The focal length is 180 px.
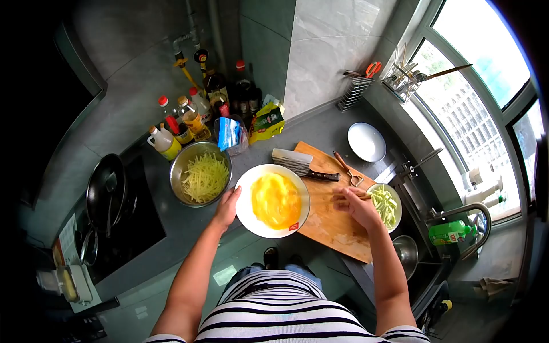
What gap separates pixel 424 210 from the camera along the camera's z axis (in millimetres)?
670

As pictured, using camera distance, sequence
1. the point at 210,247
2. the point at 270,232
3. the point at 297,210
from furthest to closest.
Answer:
the point at 297,210
the point at 270,232
the point at 210,247

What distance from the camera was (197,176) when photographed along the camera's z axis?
23.91 inches

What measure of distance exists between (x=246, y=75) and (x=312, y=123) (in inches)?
14.78

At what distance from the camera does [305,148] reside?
69.1cm

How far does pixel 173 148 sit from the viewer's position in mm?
591

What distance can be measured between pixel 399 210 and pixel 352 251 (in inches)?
10.42

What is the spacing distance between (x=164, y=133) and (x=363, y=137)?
0.81 m

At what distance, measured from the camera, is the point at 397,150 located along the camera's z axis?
2.532 feet

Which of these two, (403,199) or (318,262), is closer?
(403,199)

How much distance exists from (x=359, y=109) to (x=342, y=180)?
0.43 m

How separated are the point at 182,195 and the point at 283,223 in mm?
383

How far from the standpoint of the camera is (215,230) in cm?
37.6

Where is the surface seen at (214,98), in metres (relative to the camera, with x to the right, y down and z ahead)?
(-0.242, -0.290, 0.568)

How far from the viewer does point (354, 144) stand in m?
0.70

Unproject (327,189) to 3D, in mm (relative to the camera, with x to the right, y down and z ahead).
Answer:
(178, 42, 649)

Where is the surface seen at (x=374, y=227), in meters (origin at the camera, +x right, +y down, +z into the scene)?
(0.227, 0.120, 0.374)

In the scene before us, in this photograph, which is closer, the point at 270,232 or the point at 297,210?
the point at 270,232

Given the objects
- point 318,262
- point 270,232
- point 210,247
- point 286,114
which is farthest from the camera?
point 318,262

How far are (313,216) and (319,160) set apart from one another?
0.22 meters

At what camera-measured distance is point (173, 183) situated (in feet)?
1.77

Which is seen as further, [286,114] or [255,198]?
[286,114]

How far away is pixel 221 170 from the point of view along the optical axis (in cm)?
62.0
